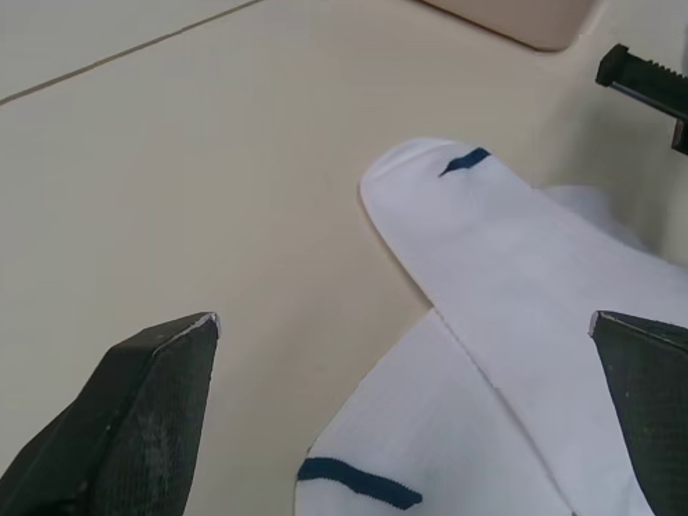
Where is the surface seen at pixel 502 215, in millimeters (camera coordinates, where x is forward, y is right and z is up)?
(257, 75, 20)

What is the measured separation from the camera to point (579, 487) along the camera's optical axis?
0.175 metres

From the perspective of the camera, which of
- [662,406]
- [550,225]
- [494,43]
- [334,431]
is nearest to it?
[662,406]

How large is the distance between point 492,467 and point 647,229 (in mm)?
156

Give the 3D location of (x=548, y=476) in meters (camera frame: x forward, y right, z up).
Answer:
(0.176, 0.067, -0.072)

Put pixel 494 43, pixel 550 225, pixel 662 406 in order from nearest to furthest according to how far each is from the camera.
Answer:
pixel 662 406 → pixel 550 225 → pixel 494 43

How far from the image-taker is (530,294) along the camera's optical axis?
22.5 cm

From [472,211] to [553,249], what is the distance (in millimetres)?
41

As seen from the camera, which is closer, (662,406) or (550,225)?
(662,406)

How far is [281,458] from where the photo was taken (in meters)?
0.171

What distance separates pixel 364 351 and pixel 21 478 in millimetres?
151

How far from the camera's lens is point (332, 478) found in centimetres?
16.7

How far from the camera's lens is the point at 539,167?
11.33 inches

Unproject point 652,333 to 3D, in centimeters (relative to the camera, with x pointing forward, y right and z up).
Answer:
(8.2, 4.7, -1.1)

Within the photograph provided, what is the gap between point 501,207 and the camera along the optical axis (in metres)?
0.261

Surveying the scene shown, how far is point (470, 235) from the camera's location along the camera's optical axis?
24.7cm

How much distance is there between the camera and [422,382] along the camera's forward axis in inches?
7.65

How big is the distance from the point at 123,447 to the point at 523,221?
8.89 inches

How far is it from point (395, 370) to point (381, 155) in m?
0.124

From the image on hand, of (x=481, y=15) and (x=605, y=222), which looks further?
(x=481, y=15)

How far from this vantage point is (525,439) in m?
0.183

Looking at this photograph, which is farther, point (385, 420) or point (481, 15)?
point (481, 15)
